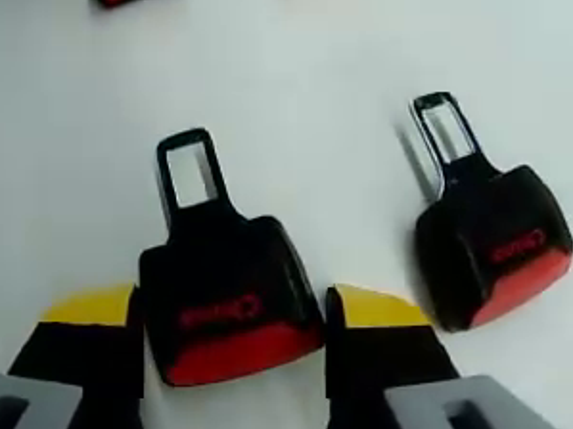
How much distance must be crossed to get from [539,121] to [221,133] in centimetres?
14.5

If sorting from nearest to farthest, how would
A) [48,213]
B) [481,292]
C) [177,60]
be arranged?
1. [481,292]
2. [48,213]
3. [177,60]

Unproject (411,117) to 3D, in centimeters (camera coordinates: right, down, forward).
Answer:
(5.2, -3.7, 15.9)

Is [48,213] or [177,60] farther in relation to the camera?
[177,60]

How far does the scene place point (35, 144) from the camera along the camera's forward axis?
0.494ft

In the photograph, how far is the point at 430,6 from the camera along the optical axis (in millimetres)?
179

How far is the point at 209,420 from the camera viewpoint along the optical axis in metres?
0.124

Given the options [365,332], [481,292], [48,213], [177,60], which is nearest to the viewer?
[365,332]

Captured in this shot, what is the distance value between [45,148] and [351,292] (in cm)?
13.6

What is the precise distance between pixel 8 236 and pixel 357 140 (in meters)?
0.146

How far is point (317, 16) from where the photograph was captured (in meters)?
0.174

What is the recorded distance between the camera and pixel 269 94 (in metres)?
0.160

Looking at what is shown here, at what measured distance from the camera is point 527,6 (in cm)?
18.2

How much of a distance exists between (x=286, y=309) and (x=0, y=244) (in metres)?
0.118

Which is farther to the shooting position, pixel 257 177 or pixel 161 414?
pixel 257 177

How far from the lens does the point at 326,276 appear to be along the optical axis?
13.9 cm

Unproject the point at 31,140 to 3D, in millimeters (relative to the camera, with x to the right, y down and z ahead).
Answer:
(-111, -28, 151)

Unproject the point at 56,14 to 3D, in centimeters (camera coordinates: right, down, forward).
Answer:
(-12.5, -10.5, 17.5)

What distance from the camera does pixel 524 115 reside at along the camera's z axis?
0.526 ft

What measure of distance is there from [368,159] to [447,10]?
99 millimetres

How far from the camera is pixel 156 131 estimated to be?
0.506 feet
